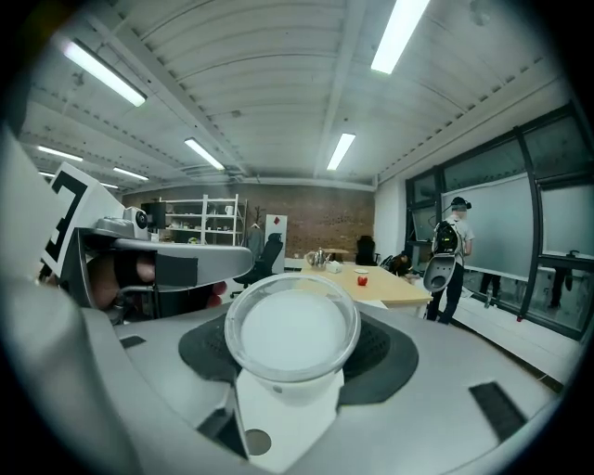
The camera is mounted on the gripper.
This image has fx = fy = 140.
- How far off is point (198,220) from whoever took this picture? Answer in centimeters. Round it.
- 369 centimeters.
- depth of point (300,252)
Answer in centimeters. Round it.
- 386 centimeters.
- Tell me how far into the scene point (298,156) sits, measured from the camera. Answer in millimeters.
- 2940 millimeters.
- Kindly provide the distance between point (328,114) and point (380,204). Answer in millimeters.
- 2886 millimeters.
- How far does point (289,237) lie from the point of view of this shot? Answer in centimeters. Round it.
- 387 centimeters.
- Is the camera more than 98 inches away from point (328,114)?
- No.
